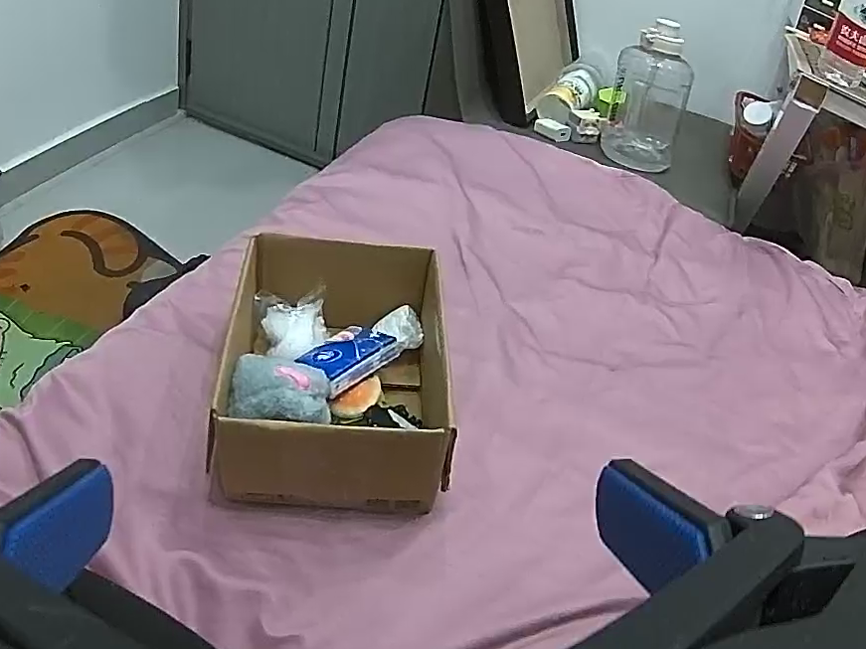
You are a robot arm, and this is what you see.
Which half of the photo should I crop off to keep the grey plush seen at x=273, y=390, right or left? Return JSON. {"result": "right"}
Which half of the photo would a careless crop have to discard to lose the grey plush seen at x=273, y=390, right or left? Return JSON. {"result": "left"}
